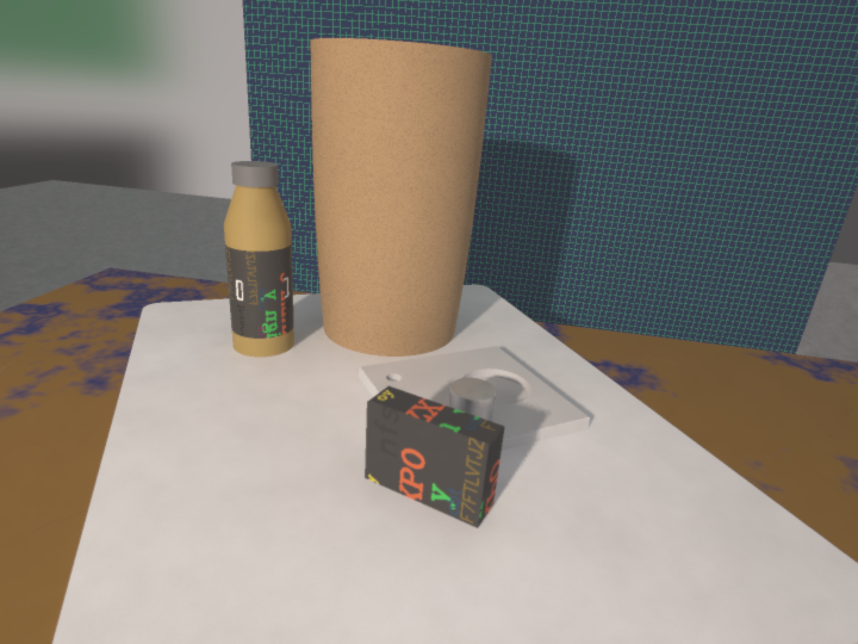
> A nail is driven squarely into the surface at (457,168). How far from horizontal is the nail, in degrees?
1 deg.
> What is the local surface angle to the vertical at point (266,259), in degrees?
0 deg.
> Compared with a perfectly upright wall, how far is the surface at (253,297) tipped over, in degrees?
0 deg.
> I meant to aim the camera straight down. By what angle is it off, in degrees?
67 deg.
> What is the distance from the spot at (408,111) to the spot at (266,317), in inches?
6.8 inches.
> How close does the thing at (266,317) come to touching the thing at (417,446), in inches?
5.8 inches.
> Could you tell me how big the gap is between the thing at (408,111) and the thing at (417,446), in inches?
4.9 inches.
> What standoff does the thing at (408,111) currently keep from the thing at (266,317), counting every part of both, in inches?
0.8 inches.
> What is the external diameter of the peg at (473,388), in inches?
1.0 inches.
